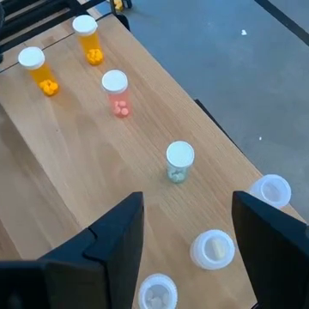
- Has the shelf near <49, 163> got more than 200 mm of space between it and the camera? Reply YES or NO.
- YES.
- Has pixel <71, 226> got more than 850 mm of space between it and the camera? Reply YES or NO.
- NO.
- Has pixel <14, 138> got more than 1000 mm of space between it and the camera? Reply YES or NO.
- NO.
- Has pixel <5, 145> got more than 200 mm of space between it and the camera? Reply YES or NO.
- YES.
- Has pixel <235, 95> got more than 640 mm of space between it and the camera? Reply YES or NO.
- YES.
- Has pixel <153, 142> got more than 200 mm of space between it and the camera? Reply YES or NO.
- YES.
